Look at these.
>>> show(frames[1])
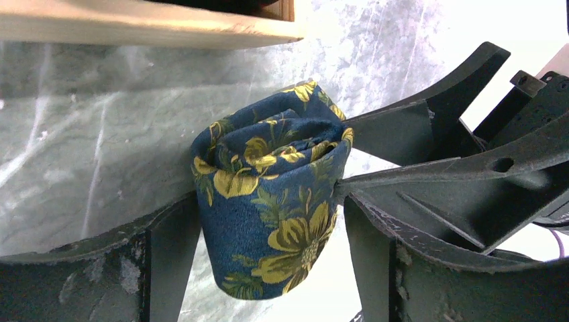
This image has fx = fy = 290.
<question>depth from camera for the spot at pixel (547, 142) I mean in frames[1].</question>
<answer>Approximately 120 mm</answer>
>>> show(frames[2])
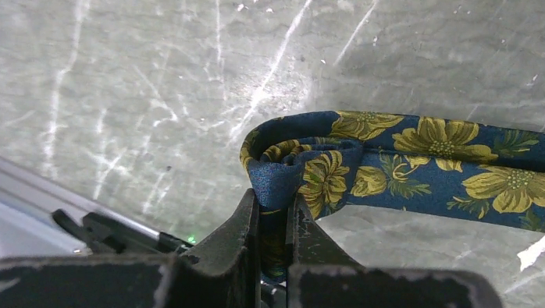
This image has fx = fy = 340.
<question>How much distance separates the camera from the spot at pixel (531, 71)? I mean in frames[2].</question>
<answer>Approximately 148 mm</answer>
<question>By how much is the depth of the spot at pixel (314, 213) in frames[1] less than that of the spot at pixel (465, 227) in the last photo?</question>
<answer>67 mm</answer>
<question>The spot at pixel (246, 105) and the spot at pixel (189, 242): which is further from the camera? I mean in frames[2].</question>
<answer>The spot at pixel (189, 242)</answer>
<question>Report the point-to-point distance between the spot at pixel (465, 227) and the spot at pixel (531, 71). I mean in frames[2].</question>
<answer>Approximately 94 mm</answer>
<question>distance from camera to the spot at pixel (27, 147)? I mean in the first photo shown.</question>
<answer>Approximately 100 mm</answer>
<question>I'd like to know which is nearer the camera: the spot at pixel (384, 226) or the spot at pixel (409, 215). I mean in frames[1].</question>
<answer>The spot at pixel (384, 226)</answer>
